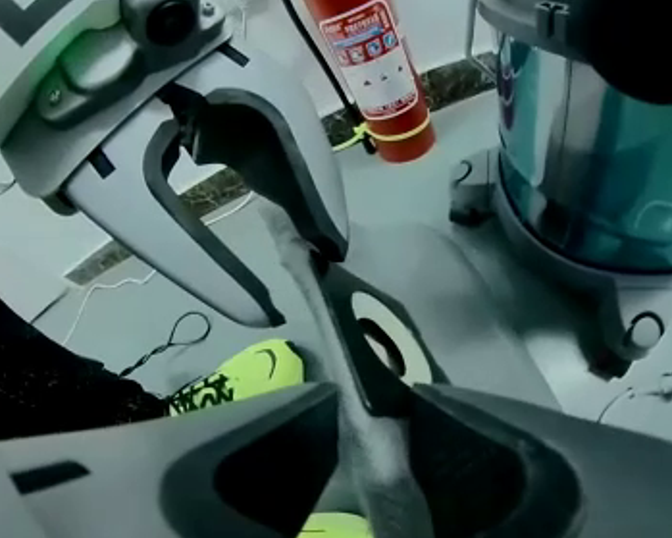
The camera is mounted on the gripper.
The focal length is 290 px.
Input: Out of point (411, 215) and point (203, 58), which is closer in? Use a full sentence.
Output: Between point (203, 58) and point (411, 215), the nearer to the camera turns out to be point (203, 58).
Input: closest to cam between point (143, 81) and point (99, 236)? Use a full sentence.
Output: Comparing point (143, 81) with point (99, 236), the nearer to the camera is point (143, 81).
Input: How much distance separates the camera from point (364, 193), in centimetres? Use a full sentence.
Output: The camera sees point (364, 193) at a depth of 55.5 centimetres.
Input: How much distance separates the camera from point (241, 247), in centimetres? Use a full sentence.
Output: Measured from the camera, point (241, 247) is 64.5 centimetres away.
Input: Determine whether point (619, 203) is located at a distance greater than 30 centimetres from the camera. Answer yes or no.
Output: No
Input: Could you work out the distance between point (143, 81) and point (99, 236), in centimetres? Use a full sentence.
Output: The straight-line distance between point (143, 81) and point (99, 236) is 103.7 centimetres.
